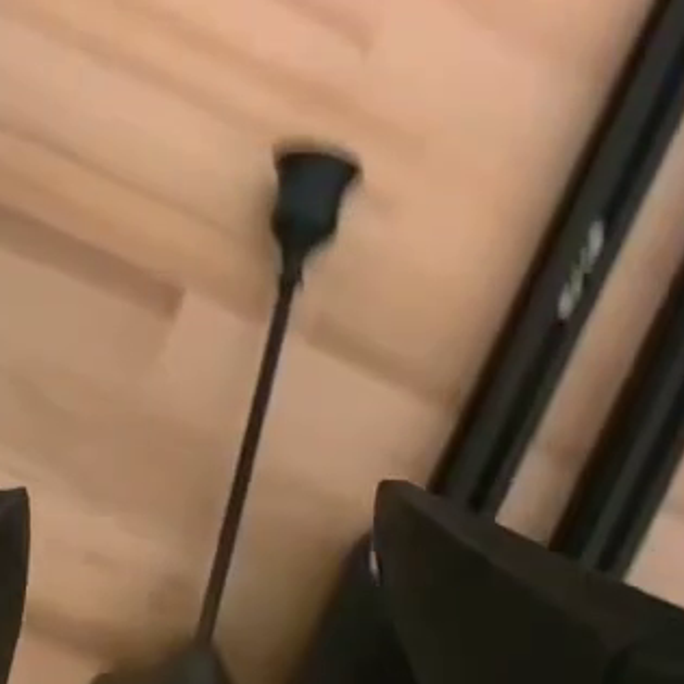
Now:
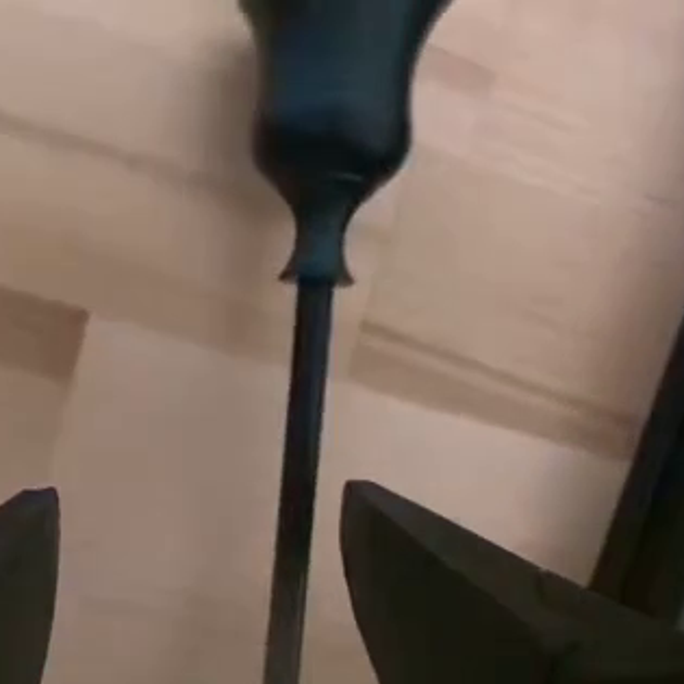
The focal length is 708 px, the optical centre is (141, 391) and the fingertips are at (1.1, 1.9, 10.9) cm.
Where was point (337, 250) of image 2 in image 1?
[297, 269]
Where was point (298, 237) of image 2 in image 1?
[283, 265]
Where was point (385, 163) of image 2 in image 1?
[318, 233]
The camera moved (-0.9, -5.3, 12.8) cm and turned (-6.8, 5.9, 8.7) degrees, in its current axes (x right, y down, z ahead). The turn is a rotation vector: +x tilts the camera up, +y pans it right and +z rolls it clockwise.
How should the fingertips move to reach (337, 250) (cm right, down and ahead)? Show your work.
Match in image 1: (297, 269)
Lens distortion: small
Without the rotation = (297, 269) rotated by (6.8, -5.9, -8.7) degrees = (199, 166)
Shift in x = 199 − 337 = -138 px
Pixels from centre = 199 − 141 = 58 px
Depth = (focal length × move right − pixels from centre × move ahead) / shift = (708 × (-0.9) − 58 × 12.8) / (-138) = (-637.2 − 742.4) / (-138) = -1379.6 / (-138) = 10.0 cm
Right of the camera = (x − centre x) × depth / focal length = (337 − 141) × 10.0 / 708 = 2.8 cm
Down from the camera = (y − centre y) × depth / focal length = (250 − 391) × 10.0 / 708 = -2.0 cm
Offset = (right, down, depth) − fingertips = (2.8, -2.0, 10.0) − (1.1, 1.9, 10.9) = (1.7, -3.9, -0.9) cm
Would the fingertips close on that exact spot? no
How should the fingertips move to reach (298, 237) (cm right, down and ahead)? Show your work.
Match in image 1: (283, 265)
Lens distortion: small
Without the rotation = (283, 265) rotated by (6.8, -5.9, -8.7) degrees = (184, 164)
Shift in x = 184 − 298 = -114 px
Pixels from centre = 184 − 141 = 43 px
Depth = (focal length × move right − pixels from centre × move ahead) / shift = (708 × (-0.9) − 43 × 12.8) / (-114) = (-637.2 − 550.4) / (-114) = -1187.6 / (-114) = 10.4 cm
Right of the camera = (x − centre x) × depth / focal length = (298 − 141) × 10.4 / 708 = 2.3 cm
Down from the camera = (y − centre y) × depth / focal length = (237 − 391) × 10.4 / 708 = -2.3 cm
Offset = (right, down, depth) − fingertips = (2.3, -2.3, 10.4) − (1.1, 1.9, 10.9) = (1.2, -4.2, -0.5) cm
Would the fingertips close on that exact spot? no
